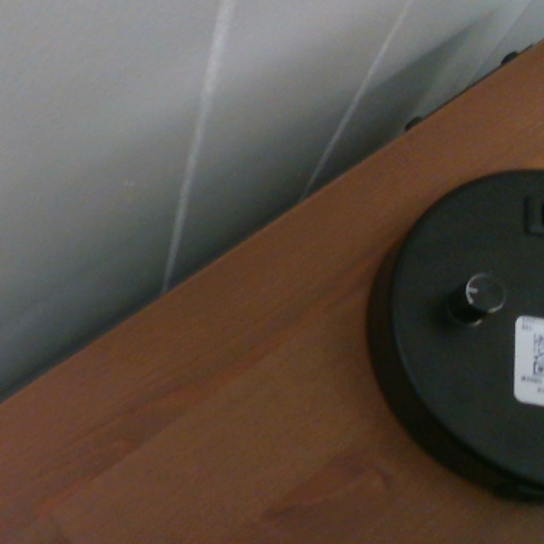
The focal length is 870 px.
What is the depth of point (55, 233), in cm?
30.7
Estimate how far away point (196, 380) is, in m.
0.323
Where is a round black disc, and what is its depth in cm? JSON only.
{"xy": [502, 339], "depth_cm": 30.9}
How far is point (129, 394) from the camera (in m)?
0.319
